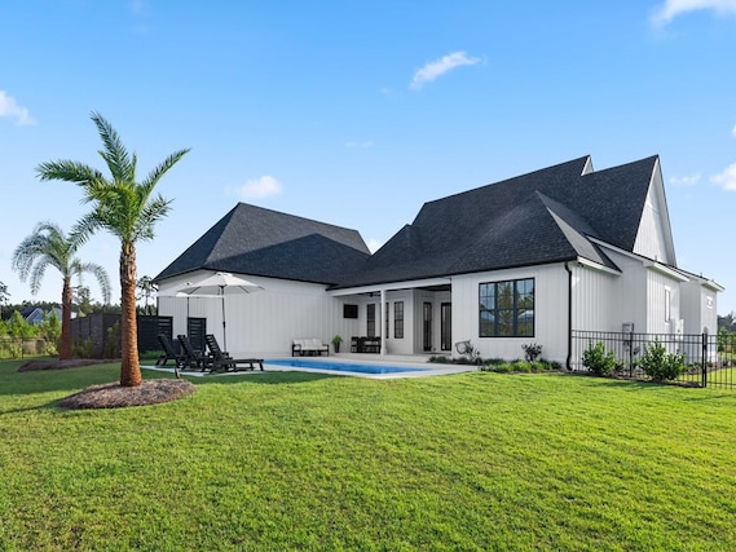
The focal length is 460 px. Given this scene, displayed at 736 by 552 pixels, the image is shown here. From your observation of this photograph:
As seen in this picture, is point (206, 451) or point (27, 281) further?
point (27, 281)

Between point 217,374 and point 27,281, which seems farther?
point 27,281

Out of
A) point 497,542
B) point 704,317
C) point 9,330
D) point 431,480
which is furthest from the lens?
point 9,330

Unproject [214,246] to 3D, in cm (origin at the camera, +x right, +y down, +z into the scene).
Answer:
(-676, -131, 2030)

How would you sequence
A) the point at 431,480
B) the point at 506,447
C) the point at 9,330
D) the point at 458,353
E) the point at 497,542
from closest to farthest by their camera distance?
1. the point at 497,542
2. the point at 431,480
3. the point at 506,447
4. the point at 458,353
5. the point at 9,330

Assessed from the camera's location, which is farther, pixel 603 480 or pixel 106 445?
pixel 106 445

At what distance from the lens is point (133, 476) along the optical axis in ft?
16.2

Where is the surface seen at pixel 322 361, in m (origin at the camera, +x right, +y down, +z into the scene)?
(-1.78, 3.36, 18.19)

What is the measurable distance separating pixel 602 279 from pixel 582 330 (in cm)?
228

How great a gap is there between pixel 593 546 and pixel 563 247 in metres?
11.5

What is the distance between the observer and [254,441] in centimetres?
594

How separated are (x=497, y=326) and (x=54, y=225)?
59.5ft

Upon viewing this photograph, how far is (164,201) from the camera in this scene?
33.6ft

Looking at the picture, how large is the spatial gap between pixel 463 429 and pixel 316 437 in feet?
6.82

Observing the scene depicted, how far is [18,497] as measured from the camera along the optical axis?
4497 mm

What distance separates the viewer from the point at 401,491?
464 centimetres

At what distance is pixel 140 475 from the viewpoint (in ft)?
16.3

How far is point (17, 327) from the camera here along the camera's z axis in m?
27.3

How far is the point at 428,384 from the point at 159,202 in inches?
282

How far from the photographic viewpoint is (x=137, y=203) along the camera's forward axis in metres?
9.58

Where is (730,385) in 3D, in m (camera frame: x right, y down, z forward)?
(9.12, 2.76, 11.70)

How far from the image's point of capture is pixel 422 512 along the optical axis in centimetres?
428

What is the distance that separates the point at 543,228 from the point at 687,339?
882 centimetres
